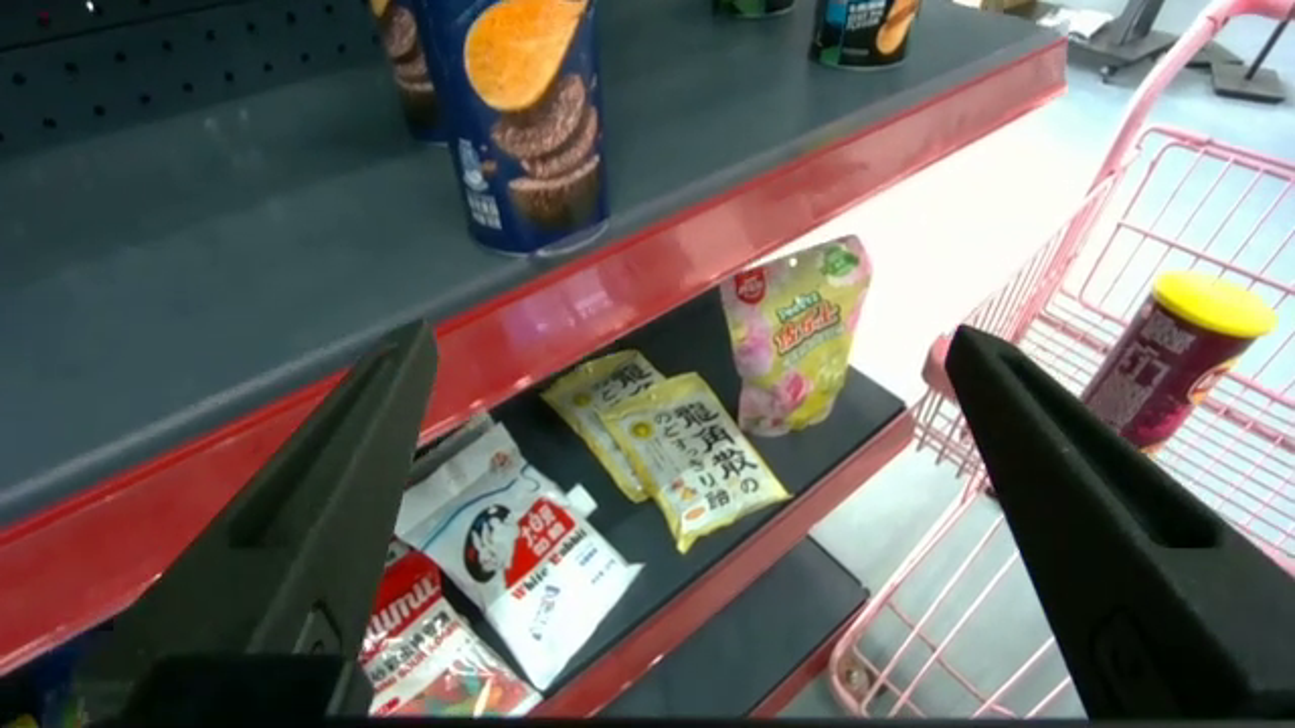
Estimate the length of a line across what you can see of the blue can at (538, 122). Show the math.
Physical span ≈ 5.9 cm
Edges: (452, 129), (601, 117)
Span in the image = √((601 − 452)² + (129 − 117)²) = 149 px
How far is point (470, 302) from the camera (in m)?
0.274
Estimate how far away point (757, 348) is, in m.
0.672
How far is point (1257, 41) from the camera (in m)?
3.151
